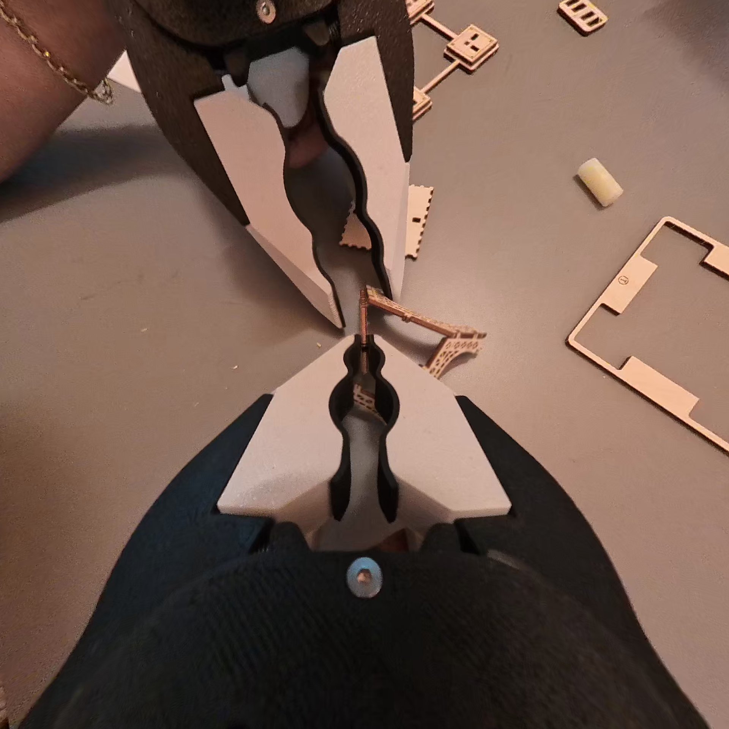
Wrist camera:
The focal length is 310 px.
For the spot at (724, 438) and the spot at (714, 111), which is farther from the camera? The spot at (714, 111).
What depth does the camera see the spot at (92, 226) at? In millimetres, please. 206mm.
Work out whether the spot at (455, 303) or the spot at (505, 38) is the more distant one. The spot at (505, 38).
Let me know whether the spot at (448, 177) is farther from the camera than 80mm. Yes.
